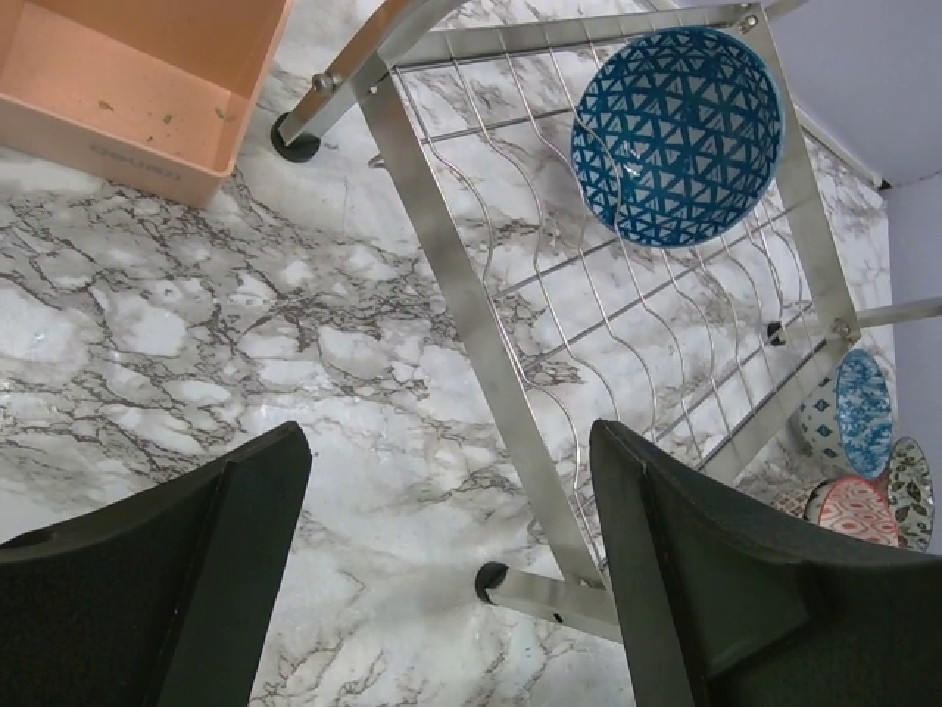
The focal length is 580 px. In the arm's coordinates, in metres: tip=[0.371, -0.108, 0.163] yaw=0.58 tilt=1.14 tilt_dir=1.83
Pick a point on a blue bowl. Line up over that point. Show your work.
Blue bowl: at (679, 128)
Spot straight below the gripper: (276, 444)
Gap right in the image: about 0.211 m
Gap up in the image: about 0.195 m
Image right, in the arm's axes = (cos(yaw), sin(yaw)) = (cos(0.58), sin(0.58)) = (0.836, 0.548)
Image up, in the arm's axes = (-sin(yaw), cos(yaw)) = (-0.548, 0.836)
Move = gap right * image right + gap up * image up = 0.211 * (0.836, 0.548) + 0.195 * (-0.548, 0.836) = (0.070, 0.279) m
Goal = tip + move = (0.371, -0.108) + (0.070, 0.279) = (0.441, 0.171) m
Length of the move = sqrt(0.070^2 + 0.279^2) = 0.288 m
Already lined up (within 0.02 m)? 0.288 >= 0.02, so no
